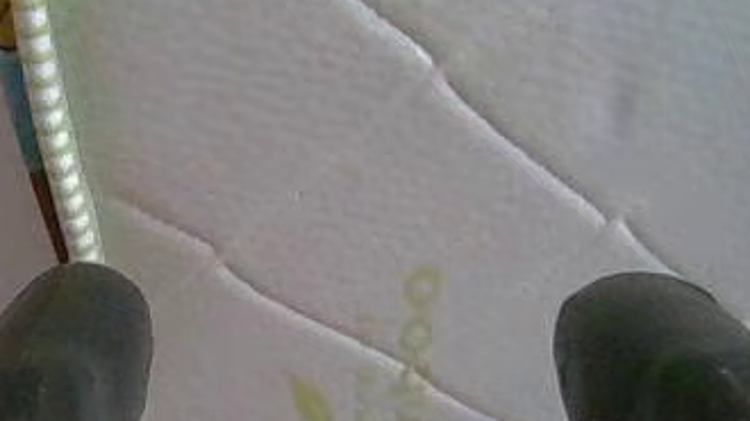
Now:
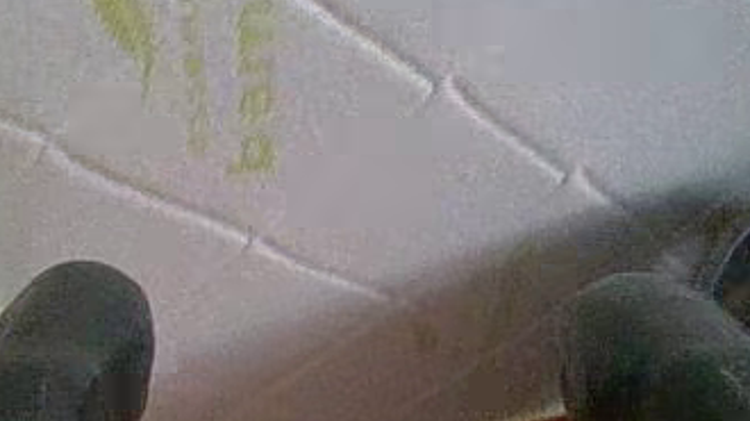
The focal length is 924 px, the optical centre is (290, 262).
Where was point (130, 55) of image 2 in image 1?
out of view
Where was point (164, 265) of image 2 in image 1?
out of view
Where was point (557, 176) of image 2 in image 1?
out of view
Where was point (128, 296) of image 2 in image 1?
on the gripper
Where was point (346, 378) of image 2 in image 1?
out of view
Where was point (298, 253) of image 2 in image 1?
out of view
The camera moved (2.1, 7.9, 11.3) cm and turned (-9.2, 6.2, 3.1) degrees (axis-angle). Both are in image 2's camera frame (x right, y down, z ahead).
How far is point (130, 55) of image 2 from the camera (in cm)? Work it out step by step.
Same point in image 1: out of view, so can't triangulate
Depth ≈ 31.0 cm
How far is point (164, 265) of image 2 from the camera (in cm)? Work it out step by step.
Same point in image 1: out of view, so can't triangulate
Depth ≈ 40.6 cm
